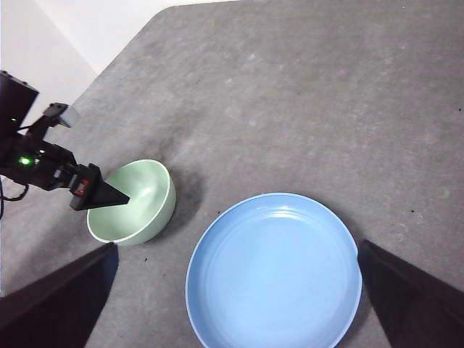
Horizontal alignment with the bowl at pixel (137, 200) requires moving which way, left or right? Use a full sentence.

In the photo, the bowl at pixel (137, 200) is found to the left of the gripper.

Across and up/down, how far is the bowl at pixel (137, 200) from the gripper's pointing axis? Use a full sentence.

To center the bowl at pixel (137, 200) on the tool axis, the gripper moves 16.3 centimeters to the left and 16.2 centimeters down.

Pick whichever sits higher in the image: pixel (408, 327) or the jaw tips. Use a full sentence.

In the image, the jaw tips appear higher than pixel (408, 327).

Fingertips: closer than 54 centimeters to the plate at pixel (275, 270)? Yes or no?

Yes.

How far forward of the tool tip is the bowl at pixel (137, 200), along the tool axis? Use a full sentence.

The fingertips would draw level with the bowl at pixel (137, 200) after a forward move of 37.5 centimeters.

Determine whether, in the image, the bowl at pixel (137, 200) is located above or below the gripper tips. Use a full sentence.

The bowl at pixel (137, 200) appears above the gripper tips in the image.

